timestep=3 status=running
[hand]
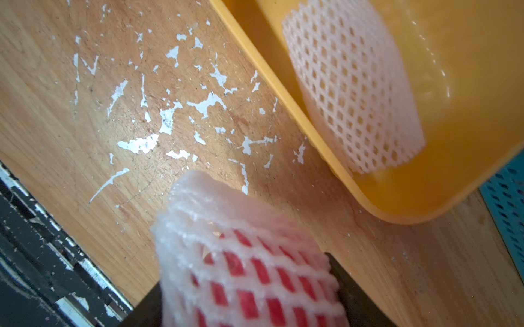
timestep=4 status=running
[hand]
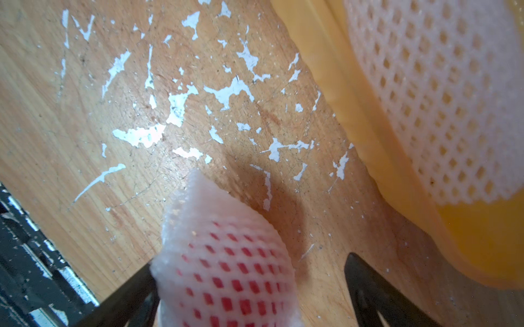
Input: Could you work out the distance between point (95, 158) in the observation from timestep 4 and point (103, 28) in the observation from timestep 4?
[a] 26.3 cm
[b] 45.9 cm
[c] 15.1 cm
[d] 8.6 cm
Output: [d]
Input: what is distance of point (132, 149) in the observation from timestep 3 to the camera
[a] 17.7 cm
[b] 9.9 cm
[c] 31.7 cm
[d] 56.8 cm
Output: [a]
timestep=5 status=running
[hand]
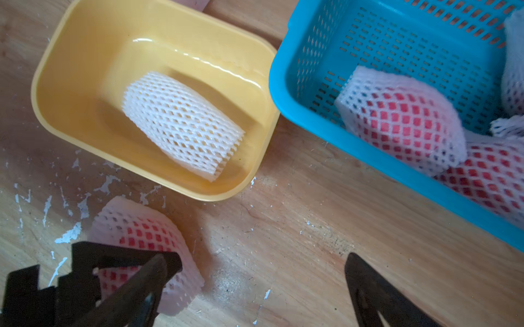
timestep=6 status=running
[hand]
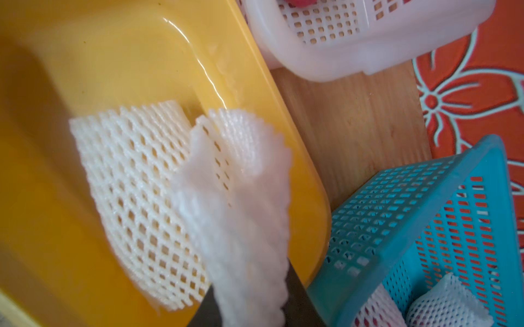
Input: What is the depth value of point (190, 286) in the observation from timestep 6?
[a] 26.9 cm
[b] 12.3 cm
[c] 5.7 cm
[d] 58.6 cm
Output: [b]
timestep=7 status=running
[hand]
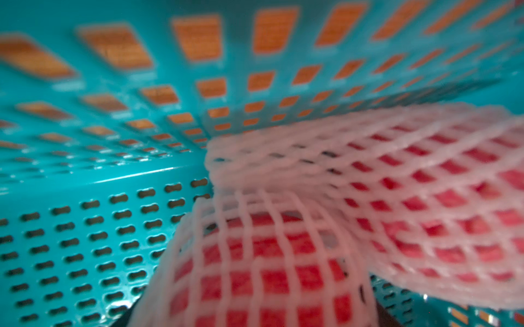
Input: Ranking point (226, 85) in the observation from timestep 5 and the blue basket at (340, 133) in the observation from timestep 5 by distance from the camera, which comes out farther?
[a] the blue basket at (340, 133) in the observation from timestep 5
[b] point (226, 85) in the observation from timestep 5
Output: [b]
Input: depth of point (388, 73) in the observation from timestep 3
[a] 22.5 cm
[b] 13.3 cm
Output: [b]
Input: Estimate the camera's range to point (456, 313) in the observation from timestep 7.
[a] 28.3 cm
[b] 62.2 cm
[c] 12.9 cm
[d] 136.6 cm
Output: [c]
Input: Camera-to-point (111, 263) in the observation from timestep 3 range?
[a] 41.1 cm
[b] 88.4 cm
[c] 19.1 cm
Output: [c]
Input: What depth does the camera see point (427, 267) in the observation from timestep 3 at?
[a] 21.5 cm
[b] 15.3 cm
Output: [a]
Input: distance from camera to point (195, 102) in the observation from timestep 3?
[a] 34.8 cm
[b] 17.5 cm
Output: [b]
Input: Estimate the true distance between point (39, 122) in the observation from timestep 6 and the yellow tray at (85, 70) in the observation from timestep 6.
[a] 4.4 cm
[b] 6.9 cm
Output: [a]
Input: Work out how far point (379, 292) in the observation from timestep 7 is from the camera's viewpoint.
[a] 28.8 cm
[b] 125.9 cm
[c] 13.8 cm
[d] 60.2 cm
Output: [c]
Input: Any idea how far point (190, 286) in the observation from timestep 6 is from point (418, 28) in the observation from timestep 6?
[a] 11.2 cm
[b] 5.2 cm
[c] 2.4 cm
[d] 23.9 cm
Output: [d]
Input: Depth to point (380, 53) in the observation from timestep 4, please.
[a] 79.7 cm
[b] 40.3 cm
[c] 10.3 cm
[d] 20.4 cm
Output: [c]
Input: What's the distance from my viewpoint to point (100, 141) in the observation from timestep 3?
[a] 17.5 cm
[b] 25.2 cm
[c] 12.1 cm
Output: [a]
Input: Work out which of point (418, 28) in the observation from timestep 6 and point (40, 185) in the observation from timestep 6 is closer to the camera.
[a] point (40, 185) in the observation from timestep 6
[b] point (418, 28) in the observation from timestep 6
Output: [a]
